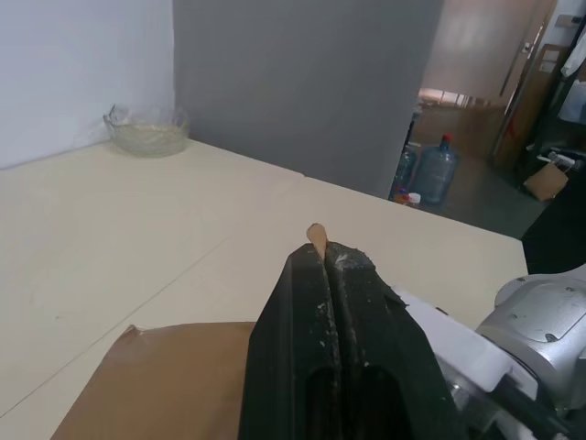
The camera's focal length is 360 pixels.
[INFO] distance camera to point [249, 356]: 6.6cm
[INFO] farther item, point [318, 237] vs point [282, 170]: Point [282, 170]
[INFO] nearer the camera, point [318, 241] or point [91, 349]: Point [318, 241]
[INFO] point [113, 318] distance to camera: 35.3cm
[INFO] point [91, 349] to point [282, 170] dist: 52.6cm
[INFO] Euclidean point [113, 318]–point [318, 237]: 32.9cm
